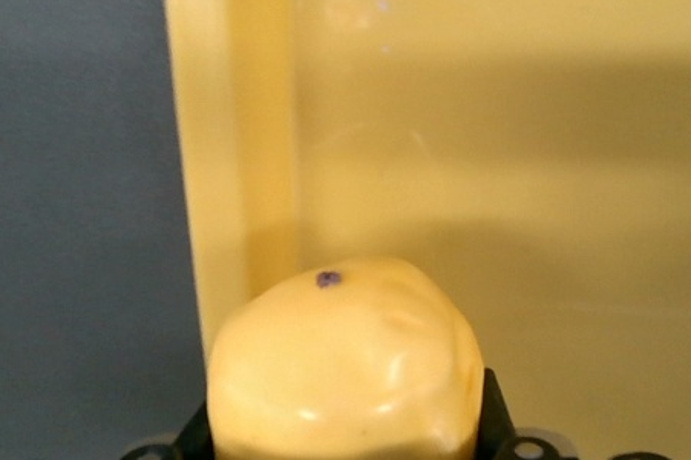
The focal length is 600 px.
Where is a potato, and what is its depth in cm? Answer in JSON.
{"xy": [343, 416], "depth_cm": 11.2}
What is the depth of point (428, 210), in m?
0.185
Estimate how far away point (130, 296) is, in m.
0.199
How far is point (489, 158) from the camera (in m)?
0.180
